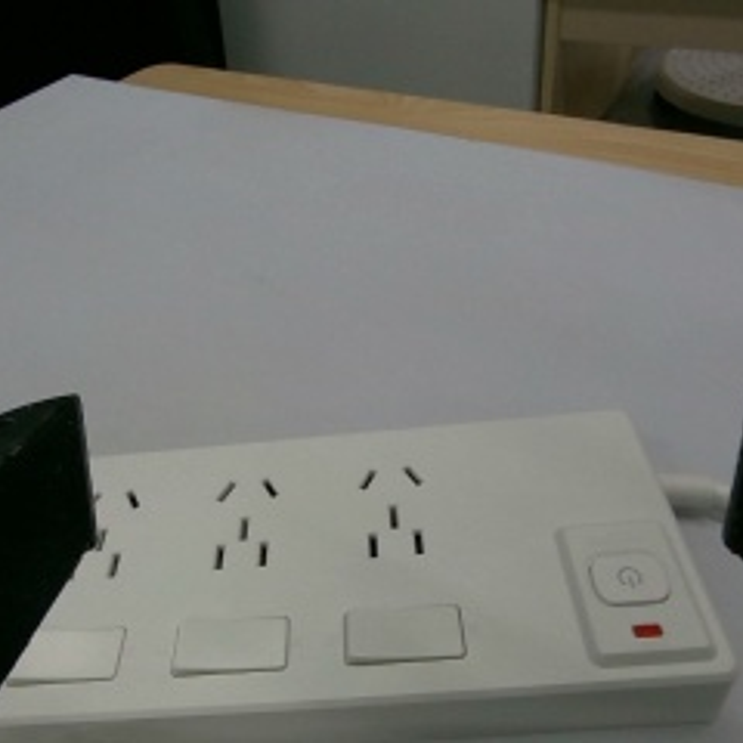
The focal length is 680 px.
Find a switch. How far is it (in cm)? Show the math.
Position in the image: (394, 636)
Edges: (345, 639), (462, 631)
Size in the image = √((462 - 345)² + (639 - 631)²) = 117 px
True size ≈ 2.9 cm
Distance = focal length · true size / size in the image = 680 · 2.9 / 117 = 16.9 cm
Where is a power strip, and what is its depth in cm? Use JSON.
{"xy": [397, 583], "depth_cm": 17.7}
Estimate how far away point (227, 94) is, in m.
0.550
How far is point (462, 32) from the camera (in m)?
1.385
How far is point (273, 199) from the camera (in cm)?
39.2
